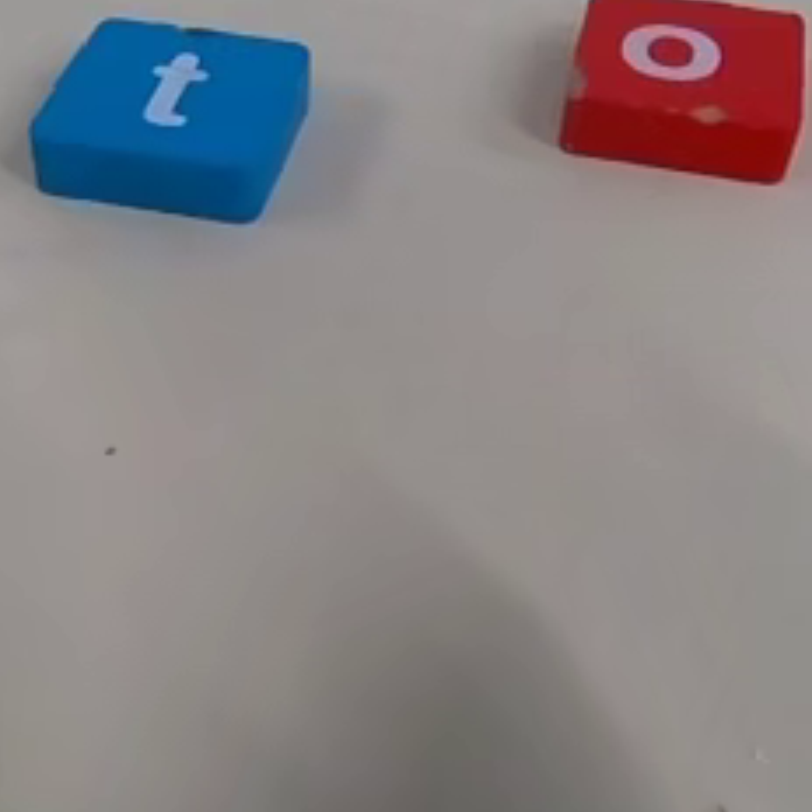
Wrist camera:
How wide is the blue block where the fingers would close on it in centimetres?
around 3.3 centimeters
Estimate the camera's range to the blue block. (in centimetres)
around 18.0 centimeters
